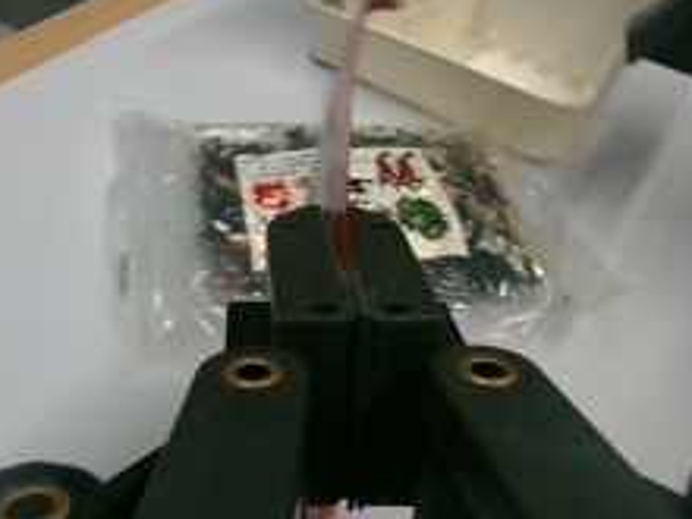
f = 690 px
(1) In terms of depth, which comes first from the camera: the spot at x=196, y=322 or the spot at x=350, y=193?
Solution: The nearer one is the spot at x=196, y=322.
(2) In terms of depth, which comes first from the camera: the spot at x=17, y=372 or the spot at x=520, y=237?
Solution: The nearer one is the spot at x=17, y=372.
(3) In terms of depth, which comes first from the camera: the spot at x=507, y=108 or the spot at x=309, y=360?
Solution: The nearer one is the spot at x=309, y=360.
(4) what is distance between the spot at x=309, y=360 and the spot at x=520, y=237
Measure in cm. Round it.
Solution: Straight line: 34 centimetres.
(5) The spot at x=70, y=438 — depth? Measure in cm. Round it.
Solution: Looks like 29 centimetres.
